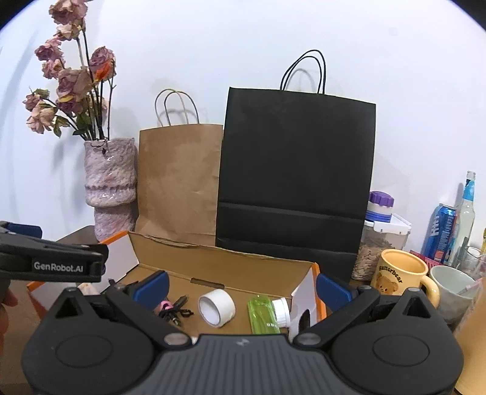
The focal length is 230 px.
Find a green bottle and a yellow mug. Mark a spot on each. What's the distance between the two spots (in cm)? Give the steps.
Green bottle: pixel (260, 306), depth ≈ 27.8 cm
Yellow mug: pixel (398, 270), depth ≈ 28.3 cm
Offset in the image plane ≈ 22.0 cm
Depth offset = 28.3 - 27.8 = 0.5 cm
Total distance = sqrt(offset in the image plane^2 + depth offset^2) = sqrt(22.0^2 + 0.5^2) = 22.0 cm
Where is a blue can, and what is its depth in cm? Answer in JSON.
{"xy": [437, 246], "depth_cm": 39.0}
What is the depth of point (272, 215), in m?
0.375
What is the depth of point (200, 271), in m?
0.363
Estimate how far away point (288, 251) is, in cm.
38.7
